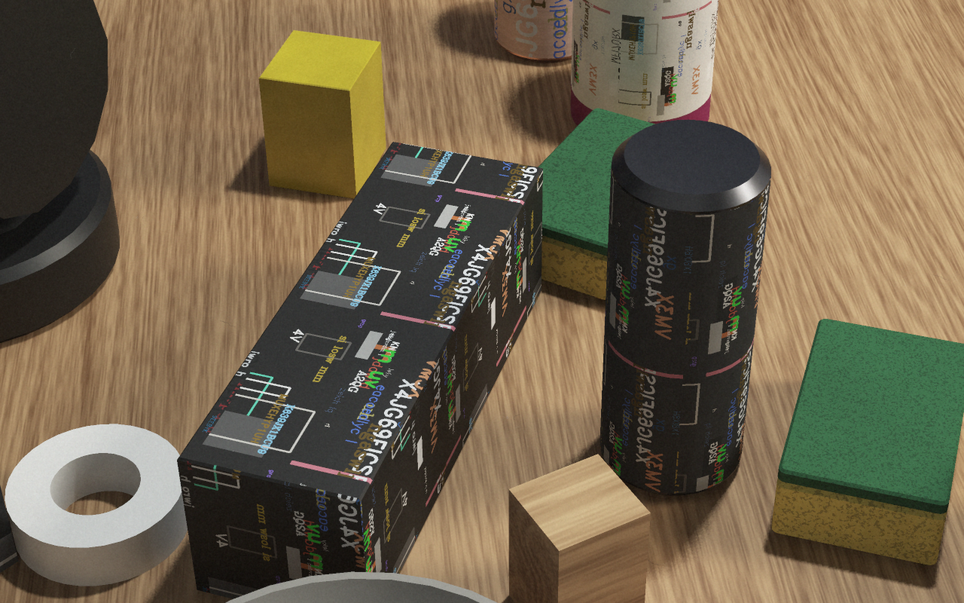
In the depth comparison of the can located at (681, 303) and the block located at (323, 113), the closer one is the can.
Looking through the camera, the point at (1, 89) is about 26.9 in away.
The camera is separated from the point at (837, 408) by 25.7 in.
Looking at the point at (474, 146) and the point at (890, 496), the camera sits closer to the point at (890, 496).
Straight-line distance, the can located at (681, 303) to the block located at (323, 113): 9.7 in.
From the point at (506, 151) to the point at (474, 146) it is 0.6 in.
